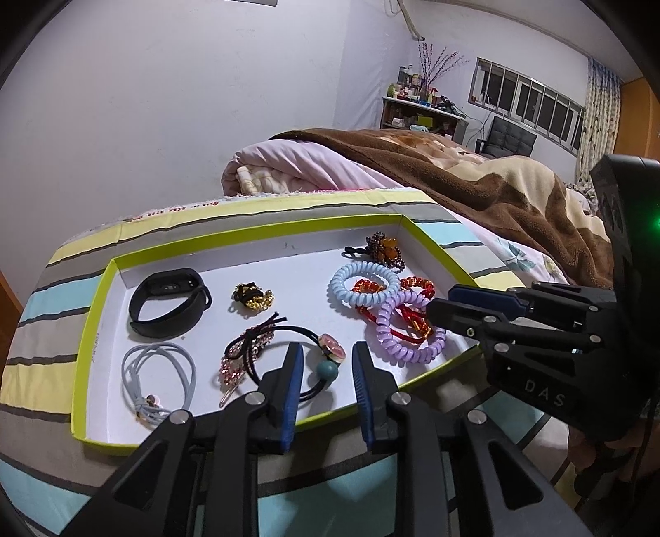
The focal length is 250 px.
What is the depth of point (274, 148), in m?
0.511
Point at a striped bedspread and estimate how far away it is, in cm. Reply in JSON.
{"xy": [328, 487], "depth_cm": 9.8}
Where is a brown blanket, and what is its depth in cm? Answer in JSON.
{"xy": [514, 196], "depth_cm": 51.3}
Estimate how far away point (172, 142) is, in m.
0.837
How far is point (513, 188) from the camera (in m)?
0.514
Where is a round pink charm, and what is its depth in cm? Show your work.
Position in the image: (338, 355)
Endpoints: (322, 334), (342, 361)
Span in pixels = √((342 - 322)² + (361 - 334)²) = 34 px
Physical span ≈ 2.1 cm
Distance from the camera = focal length × physical span / span in pixels = 250 × 2.1 / 34 = 15.4 cm
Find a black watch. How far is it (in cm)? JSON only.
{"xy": [180, 282], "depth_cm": 16.8}
